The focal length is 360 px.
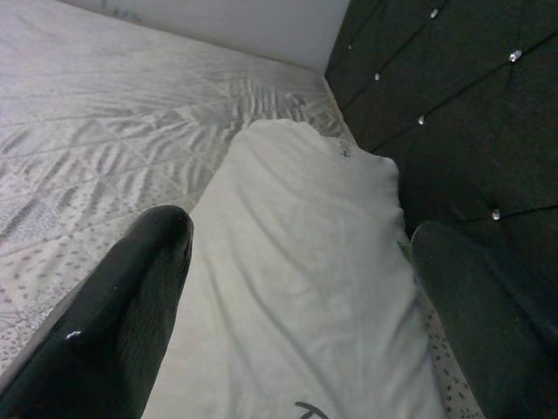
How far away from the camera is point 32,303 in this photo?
41.4cm

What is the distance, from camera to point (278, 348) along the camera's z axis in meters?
0.306

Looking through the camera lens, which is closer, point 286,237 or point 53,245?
point 286,237

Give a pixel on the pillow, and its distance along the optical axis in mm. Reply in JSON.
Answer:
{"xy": [296, 288], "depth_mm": 349}

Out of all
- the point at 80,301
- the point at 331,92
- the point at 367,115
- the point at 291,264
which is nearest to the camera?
the point at 80,301

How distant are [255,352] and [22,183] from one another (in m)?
0.475

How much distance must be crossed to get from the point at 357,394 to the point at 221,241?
0.198 metres

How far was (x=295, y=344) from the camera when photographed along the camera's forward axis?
0.312 meters

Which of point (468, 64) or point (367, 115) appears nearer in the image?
point (468, 64)

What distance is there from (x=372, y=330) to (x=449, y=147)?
45.0 cm

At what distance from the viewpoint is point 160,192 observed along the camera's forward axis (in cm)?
62.1

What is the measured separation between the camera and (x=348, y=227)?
1.423ft

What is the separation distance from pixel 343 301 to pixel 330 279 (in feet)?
0.085

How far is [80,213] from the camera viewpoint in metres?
0.532

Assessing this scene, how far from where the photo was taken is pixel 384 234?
0.458m

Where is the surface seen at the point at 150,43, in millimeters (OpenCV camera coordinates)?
(-423, -522, 1105)

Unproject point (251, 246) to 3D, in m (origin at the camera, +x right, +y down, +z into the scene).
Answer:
(-0.036, 0.039, 0.378)

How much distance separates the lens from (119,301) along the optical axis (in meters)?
0.061
